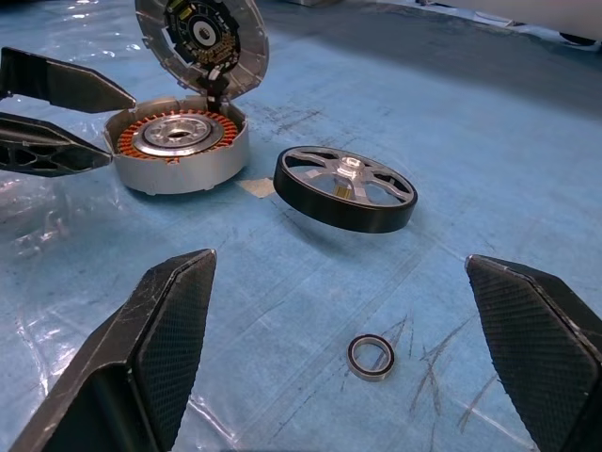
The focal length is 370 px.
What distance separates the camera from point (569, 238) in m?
0.215

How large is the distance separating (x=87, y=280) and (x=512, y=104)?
387 millimetres

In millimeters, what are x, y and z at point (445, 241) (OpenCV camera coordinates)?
(85, 7, 213)

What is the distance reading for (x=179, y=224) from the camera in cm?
22.1

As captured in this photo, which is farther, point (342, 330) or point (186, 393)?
point (342, 330)

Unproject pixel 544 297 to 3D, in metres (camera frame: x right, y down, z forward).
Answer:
(0.049, 0.014, 0.073)

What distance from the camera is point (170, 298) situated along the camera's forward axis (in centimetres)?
7.2

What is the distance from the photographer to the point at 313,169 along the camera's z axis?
217 millimetres

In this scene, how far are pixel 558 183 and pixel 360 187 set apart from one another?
0.160 meters

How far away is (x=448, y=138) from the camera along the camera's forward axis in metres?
0.304

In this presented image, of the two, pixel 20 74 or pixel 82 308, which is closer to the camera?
pixel 82 308

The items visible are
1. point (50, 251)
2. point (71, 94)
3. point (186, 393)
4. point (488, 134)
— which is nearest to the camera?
point (186, 393)

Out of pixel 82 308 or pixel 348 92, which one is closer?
pixel 82 308

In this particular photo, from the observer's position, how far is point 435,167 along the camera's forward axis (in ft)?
0.890

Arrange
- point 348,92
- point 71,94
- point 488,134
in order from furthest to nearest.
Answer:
point 348,92
point 488,134
point 71,94

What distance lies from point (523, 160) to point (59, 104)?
0.330m

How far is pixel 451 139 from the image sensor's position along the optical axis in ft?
0.993

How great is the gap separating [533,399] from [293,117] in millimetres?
294

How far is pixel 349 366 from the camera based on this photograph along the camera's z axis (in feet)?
0.509

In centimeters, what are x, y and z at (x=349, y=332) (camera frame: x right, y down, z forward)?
(2.3, 4.7, 16.8)

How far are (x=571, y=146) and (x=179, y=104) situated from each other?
1.025 ft

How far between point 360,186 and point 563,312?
0.456 ft

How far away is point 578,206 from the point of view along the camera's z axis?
23.8 centimetres
